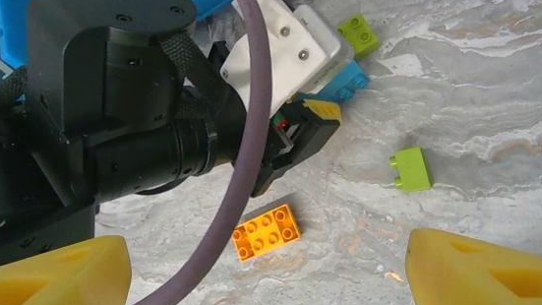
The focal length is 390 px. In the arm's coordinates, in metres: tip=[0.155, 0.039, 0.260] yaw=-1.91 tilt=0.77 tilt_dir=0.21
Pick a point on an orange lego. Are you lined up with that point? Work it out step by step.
Orange lego: at (271, 231)
Going straight down, the gripper lands at: (405, 198)
Error right in the image ~ -0.112 m
Error up in the image ~ -0.027 m
Image right, in the arm's axes = (cos(yaw), sin(yaw)) = (cos(-1.91), sin(-1.91)) = (-0.333, -0.943)
Image up, in the arm's axes = (-sin(yaw), cos(yaw)) = (0.943, -0.333)
Move = error right * image right + error up * image up = -0.112 * (-0.333, -0.943) + (-0.027) * (0.943, -0.333) = (0.012, 0.115) m
Goal = tip + move = (0.155, 0.039) + (0.012, 0.115) = (0.167, 0.154) m
Length of the move = sqrt(0.012**2 + 0.115**2) = 0.116 m
Lined up (within 0.02 m)? 0.116 >= 0.02, so no
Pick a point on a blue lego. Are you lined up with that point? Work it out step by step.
Blue lego: at (352, 80)
Going straight down, the gripper lands at: (405, 198)
Error right in the image ~ -0.030 m
Error up in the image ~ 0.098 m
Image right, in the arm's axes = (cos(yaw), sin(yaw)) = (cos(-1.91), sin(-1.91)) = (-0.333, -0.943)
Image up, in the arm's axes = (-sin(yaw), cos(yaw)) = (0.943, -0.333)
Move = error right * image right + error up * image up = -0.030 * (-0.333, -0.943) + 0.098 * (0.943, -0.333) = (0.102, -0.004) m
Goal = tip + move = (0.155, 0.039) + (0.102, -0.004) = (0.257, 0.035) m
Length of the move = sqrt(0.102**2 + (-0.004)**2) = 0.102 m
Lined up (within 0.02 m)? 0.102 >= 0.02, so no
